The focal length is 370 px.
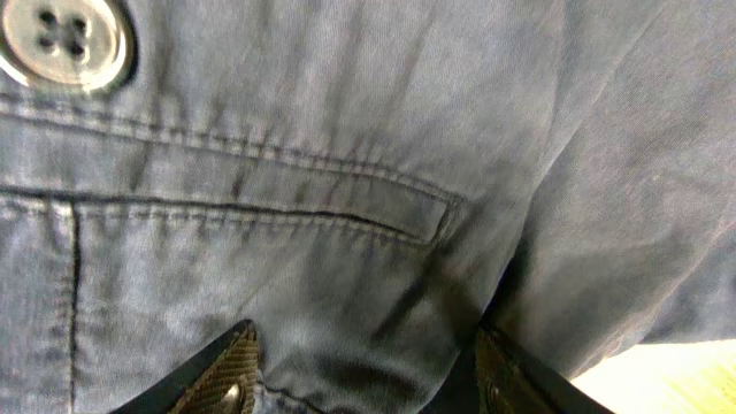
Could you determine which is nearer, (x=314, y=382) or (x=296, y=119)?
(x=296, y=119)

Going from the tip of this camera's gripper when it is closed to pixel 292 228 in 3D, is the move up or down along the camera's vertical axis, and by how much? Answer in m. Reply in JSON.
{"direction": "up", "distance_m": 0.029}

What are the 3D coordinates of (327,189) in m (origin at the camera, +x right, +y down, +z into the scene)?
(-0.009, -0.004, 0.082)

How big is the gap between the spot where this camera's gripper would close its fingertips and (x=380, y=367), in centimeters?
1.2

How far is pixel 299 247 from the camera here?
0.282ft

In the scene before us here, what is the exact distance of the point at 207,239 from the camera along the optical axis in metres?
0.076

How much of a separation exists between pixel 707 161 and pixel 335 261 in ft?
0.323

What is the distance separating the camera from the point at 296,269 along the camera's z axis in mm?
88

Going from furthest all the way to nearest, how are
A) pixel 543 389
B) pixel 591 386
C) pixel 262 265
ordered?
pixel 591 386, pixel 262 265, pixel 543 389

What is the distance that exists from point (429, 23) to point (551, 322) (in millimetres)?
89

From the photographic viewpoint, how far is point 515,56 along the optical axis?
0.077 metres

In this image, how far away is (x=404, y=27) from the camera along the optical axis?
7.0 centimetres

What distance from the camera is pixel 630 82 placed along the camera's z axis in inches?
3.40

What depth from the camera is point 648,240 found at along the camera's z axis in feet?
0.344

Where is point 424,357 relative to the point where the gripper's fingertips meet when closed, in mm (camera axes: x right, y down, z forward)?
(16, 7, 7)

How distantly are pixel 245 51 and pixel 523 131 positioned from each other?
0.061 metres

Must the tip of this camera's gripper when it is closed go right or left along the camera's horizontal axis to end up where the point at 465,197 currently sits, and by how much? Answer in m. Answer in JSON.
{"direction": "right", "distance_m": 0.024}

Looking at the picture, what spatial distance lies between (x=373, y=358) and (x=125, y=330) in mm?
59

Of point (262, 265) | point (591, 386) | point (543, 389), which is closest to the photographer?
point (543, 389)

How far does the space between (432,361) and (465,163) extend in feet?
0.181

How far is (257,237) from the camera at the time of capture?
0.081m

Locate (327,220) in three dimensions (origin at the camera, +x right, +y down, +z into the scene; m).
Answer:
(-0.010, 0.003, 0.085)

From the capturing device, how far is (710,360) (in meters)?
0.149

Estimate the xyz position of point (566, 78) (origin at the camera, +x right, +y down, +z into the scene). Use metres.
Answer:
(0.044, -0.029, 0.083)

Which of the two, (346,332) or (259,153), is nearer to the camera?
(259,153)

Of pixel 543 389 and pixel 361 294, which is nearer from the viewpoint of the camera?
pixel 543 389

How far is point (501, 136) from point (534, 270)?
0.040 metres
